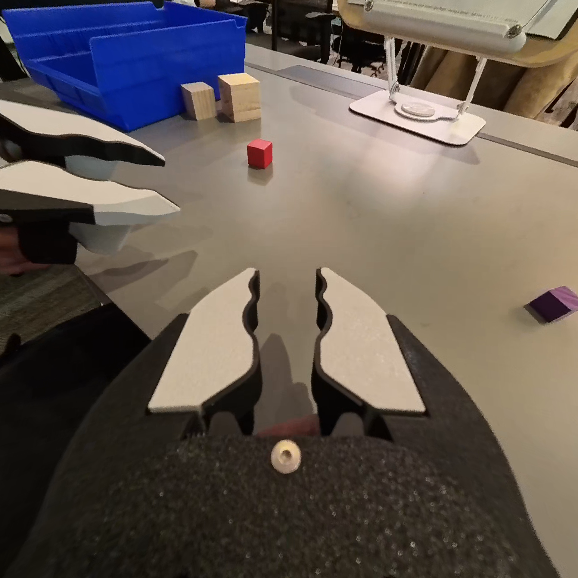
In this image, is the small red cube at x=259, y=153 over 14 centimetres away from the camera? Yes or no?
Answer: Yes
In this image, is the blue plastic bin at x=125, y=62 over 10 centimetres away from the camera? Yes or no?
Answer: Yes
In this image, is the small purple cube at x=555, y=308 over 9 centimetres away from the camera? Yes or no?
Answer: Yes
